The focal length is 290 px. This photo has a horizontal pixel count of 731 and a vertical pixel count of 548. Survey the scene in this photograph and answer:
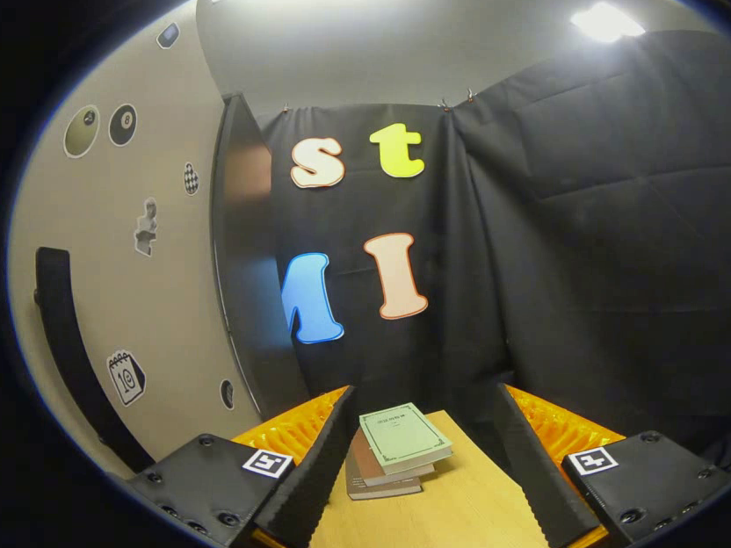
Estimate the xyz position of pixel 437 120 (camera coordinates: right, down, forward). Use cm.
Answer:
(25.8, -70.8, 95.4)

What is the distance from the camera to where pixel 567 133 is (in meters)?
0.494

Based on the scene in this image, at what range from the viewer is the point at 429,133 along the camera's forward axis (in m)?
0.947

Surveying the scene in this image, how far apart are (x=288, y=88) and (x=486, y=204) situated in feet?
3.400

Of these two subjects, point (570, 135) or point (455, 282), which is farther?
point (455, 282)

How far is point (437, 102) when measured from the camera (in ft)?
3.295

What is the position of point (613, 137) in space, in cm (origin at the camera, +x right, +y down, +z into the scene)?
(54.0, -37.0, 37.6)

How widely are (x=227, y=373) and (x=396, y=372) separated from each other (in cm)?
62.5

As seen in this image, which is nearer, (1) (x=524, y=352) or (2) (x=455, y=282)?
(1) (x=524, y=352)

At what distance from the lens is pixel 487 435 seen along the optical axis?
32.45 inches

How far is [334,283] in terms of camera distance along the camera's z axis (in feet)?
2.788

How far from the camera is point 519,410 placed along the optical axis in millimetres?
96

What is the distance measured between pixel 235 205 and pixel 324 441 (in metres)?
0.423

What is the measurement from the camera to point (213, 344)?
319mm

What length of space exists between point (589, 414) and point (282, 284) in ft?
3.248

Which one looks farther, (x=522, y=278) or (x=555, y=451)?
(x=522, y=278)

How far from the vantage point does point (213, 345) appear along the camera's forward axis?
31.6 centimetres
